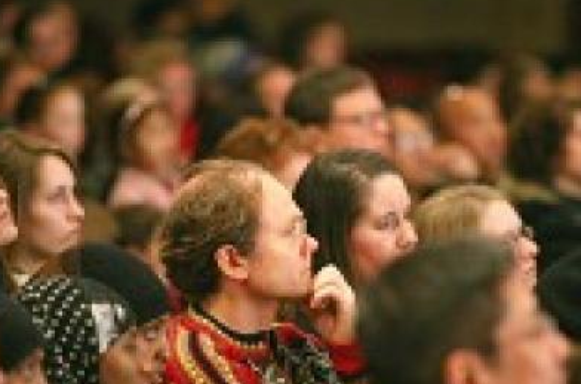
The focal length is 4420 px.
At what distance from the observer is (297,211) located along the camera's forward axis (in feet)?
34.3

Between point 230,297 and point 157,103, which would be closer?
point 230,297

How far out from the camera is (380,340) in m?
7.54

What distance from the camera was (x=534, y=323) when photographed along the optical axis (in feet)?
24.6

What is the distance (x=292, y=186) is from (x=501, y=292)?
17.0ft

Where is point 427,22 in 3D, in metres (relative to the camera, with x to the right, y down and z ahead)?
(0.93, -1.15, 29.95)

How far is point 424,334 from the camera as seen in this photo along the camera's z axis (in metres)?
7.47

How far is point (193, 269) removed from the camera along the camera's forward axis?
1023cm

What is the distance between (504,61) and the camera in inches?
934

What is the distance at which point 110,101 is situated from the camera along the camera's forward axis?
17.5 m

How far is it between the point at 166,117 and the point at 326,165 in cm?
555

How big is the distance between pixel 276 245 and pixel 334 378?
34 cm

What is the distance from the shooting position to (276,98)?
1941 centimetres

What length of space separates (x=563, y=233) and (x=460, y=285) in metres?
6.79

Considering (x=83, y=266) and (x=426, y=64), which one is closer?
(x=83, y=266)

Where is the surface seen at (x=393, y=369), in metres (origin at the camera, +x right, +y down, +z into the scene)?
(0.18, 0.30, 7.51)

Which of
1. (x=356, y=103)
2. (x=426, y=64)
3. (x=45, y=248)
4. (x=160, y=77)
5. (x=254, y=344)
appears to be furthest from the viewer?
(x=426, y=64)

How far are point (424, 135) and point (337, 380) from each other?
889 cm

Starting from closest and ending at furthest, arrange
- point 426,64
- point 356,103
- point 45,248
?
point 45,248 < point 356,103 < point 426,64

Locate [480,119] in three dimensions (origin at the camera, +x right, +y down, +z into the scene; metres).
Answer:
(0.79, -0.30, 18.39)

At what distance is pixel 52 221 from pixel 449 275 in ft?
14.8

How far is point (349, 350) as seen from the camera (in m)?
10.2

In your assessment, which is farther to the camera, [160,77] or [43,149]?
[160,77]
